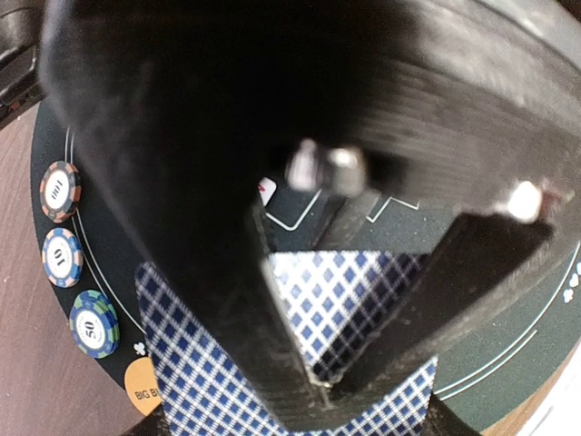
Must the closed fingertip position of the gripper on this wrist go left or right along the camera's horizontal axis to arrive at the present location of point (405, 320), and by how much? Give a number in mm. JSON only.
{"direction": "right", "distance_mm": 17}

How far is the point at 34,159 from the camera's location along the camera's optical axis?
17.6 centimetres

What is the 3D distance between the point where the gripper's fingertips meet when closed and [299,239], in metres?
0.083

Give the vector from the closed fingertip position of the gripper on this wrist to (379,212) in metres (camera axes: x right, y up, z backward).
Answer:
(0.042, 0.061, -0.066)

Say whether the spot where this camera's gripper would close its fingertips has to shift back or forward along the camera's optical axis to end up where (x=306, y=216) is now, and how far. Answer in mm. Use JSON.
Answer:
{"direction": "forward", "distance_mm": 69}

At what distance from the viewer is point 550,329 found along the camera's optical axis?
0.494 feet

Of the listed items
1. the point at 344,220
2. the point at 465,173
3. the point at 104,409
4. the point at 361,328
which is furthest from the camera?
the point at 104,409

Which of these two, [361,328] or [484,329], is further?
[484,329]

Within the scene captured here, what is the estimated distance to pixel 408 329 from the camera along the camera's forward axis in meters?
0.048

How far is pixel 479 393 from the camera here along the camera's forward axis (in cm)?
15.4

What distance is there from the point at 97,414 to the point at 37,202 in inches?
6.74

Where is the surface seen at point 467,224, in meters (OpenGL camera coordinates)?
(0.027, 0.000, -0.044)

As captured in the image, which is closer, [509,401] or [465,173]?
[465,173]

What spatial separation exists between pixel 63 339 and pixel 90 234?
91 mm

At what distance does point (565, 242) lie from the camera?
31mm

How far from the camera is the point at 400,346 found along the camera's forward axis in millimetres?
48

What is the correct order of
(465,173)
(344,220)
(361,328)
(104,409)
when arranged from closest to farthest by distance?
(465,173) → (361,328) → (344,220) → (104,409)

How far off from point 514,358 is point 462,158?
199 millimetres

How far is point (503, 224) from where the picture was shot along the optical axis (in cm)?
3.8

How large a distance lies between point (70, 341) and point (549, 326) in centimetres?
34.2

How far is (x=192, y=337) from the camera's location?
2.05 inches

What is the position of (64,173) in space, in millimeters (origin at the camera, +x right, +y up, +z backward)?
(-157, 36, -162)

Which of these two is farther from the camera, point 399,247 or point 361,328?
point 399,247

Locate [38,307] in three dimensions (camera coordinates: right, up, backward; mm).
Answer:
(-207, -64, -177)

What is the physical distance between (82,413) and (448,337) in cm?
27.5

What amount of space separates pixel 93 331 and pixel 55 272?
0.162 feet

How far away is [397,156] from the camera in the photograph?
0.091ft
